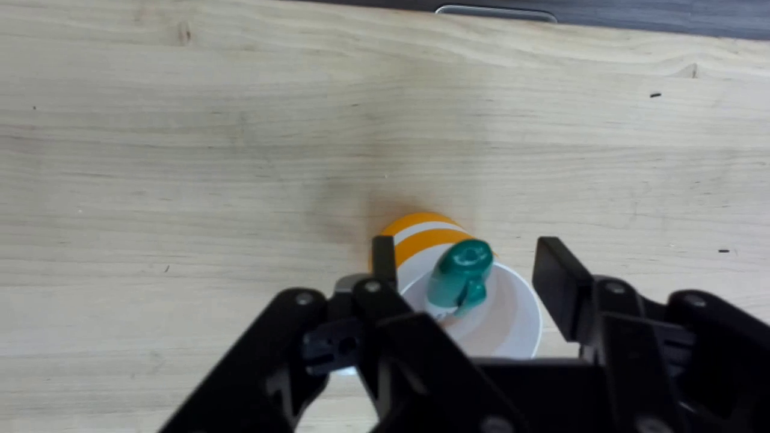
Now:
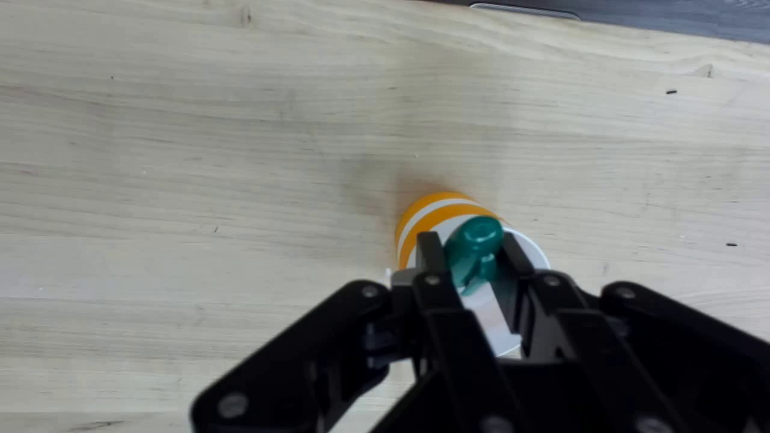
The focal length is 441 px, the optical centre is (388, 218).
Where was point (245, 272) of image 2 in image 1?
[204, 313]
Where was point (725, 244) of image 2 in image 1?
[717, 251]
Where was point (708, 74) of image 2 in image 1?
[693, 75]
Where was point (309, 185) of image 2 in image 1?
[269, 215]
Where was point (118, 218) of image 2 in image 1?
[54, 263]
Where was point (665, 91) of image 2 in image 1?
[649, 95]
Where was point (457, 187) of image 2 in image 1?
[432, 207]
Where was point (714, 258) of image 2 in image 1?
[707, 266]
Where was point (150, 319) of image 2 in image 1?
[100, 370]
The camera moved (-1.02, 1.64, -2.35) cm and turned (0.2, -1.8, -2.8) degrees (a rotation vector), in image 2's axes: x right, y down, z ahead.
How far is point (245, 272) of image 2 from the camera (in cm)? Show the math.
Match in image 1: (204, 313)
Lens distortion: small
With the camera's turn undone = (204, 313) rotated by (-0.2, 1.8, 2.8) degrees = (216, 305)
Disparity in y = 305 - 272 = 33 px
Pixels from centre = 305 - 218 = 87 px
Depth = (focal length × move down - pixels from centre × move ahead) / disparity = (441 × 1.64 - 87 × (-2.35)) / 33 = (723.24 - (-204.45)) / 33 = 927.69 / 33 = 28.1 cm
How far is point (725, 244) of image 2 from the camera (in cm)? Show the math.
Match in image 1: (717, 251)
Lens distortion: small
With the camera's turn undone = (717, 251) rotated by (-0.2, 1.8, 2.8) degrees = (737, 270)
Disparity in y = 270 - 244 = 26 px
Pixels from centre = 270 - 218 = 52 px
Depth = (focal length × move down - pixels from centre × move ahead) / disparity = (441 × 1.64 - 52 × (-2.35)) / 26 = (723.24 - (-122.2)) / 26 = 845.44 / 26 = 32.5 cm
